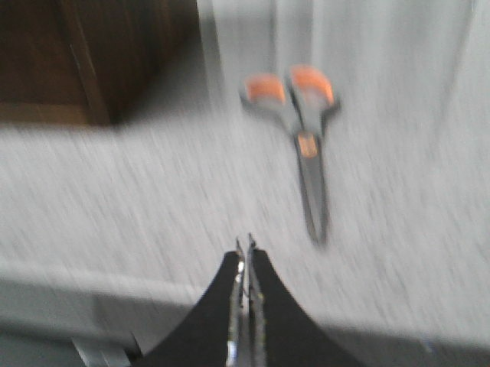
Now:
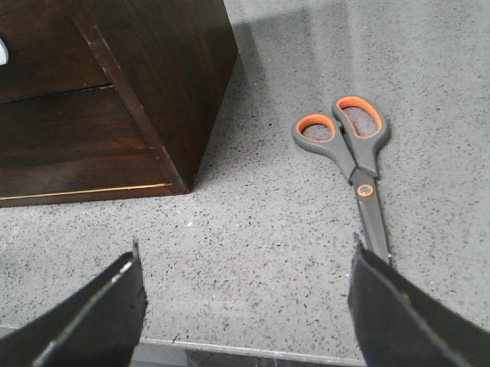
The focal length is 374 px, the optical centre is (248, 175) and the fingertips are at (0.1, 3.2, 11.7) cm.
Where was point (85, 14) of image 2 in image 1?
out of view
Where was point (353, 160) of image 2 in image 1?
[300, 123]
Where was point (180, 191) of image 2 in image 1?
[99, 121]
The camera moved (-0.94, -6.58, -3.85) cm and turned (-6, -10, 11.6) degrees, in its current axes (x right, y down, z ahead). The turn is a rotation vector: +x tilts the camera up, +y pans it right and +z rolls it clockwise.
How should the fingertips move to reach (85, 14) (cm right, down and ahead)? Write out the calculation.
Same point in image 1: out of view, so can't triangulate
Estimated depth ≈ 22.9 cm
Right of the camera ≈ -9.8 cm
Down from the camera ≈ -9.8 cm
Offset = (right, down, depth) - fingertips = (-9.8, -9.8, 22.9) - (0.1, 3.2, 11.7) = (-9.9, -13.0, 11.2) cm
Between the fingers? no
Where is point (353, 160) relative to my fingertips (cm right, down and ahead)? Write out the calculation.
Same point in image 1: (300, 123)
Lens distortion: small
Without the rotation = (300, 123) rotated by (6, 10, -11.6) degrees = (354, 63)
Disparity in y = 63 - 160 = -97 px
Pixels from centre = 63 - 175 = -112 px
Depth = (focal length · move down - pixels from centre · move ahead) / disparity = (374 · (-6.58) - (-112) · (-3.85)) / (-97) = (-2460.92 - 431.2) / (-97) = -2892.12 / (-97) = 29.8 cm
Right of the camera = (x - centre x) · depth / focal length = (353 - 248) · 29.8 / 374 = 8.4 cm
Down from the camera = (y - centre y) · depth / focal length = (160 - 175) · 29.8 / 374 = -1.2 cm
Offset = (right, down, depth) - fingertips = (8.4, -1.2, 29.8) - (0.1, 3.2, 11.7) = (8.3, -4.4, 18.1) cm
Between the fingers? no
